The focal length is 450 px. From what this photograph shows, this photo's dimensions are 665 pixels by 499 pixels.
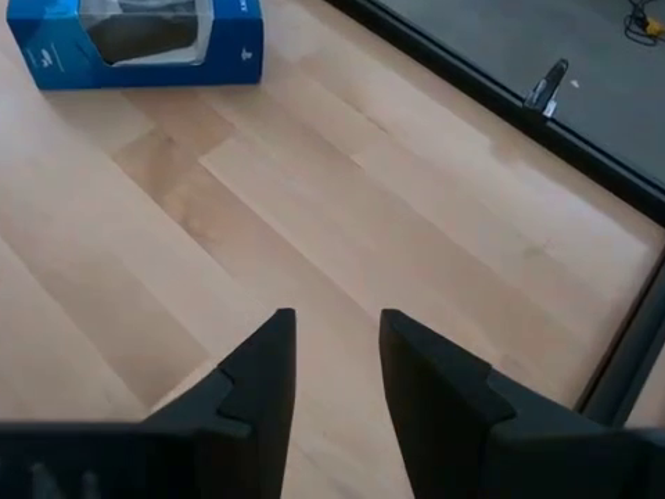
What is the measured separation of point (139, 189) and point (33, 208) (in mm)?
73

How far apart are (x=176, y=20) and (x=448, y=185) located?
25.6 centimetres

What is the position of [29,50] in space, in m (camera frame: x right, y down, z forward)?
(-0.230, -0.151, 0.325)

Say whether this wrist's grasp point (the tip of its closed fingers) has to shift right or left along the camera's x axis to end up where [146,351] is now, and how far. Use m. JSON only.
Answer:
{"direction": "left", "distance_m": 0.118}

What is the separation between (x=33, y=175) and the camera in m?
0.319

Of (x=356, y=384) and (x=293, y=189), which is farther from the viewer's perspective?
(x=293, y=189)

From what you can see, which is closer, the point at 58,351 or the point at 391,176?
the point at 58,351

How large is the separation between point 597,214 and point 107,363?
393mm

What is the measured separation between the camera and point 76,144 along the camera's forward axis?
1.110ft

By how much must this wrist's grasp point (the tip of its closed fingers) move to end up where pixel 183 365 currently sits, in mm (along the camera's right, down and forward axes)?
(-94, 53, 163)

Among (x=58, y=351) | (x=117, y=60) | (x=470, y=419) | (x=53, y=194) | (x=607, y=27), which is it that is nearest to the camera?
(x=470, y=419)

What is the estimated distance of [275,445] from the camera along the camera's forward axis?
0.067m

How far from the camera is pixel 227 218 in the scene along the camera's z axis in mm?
331

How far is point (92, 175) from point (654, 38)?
2.608 meters

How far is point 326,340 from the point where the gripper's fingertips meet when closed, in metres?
0.193

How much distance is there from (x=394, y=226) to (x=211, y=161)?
0.152m

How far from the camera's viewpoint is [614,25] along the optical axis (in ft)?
6.978

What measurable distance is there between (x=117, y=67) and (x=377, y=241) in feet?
0.829

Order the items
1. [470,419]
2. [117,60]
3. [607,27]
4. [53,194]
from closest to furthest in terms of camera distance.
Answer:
[470,419] → [53,194] → [117,60] → [607,27]

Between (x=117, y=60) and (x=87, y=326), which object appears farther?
(x=117, y=60)

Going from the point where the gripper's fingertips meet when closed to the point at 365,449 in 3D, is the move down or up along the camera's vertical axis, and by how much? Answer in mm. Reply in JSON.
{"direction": "down", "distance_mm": 100}

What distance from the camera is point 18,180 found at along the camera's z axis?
1.032ft

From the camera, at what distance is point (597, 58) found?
1.995 metres

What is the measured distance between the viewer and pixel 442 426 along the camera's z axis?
0.072 meters

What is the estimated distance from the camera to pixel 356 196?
36.0 cm

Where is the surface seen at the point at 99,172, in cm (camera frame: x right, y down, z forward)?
(-17.7, -5.8, 33.0)

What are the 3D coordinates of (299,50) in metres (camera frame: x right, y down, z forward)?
(-0.032, -0.192, 0.434)
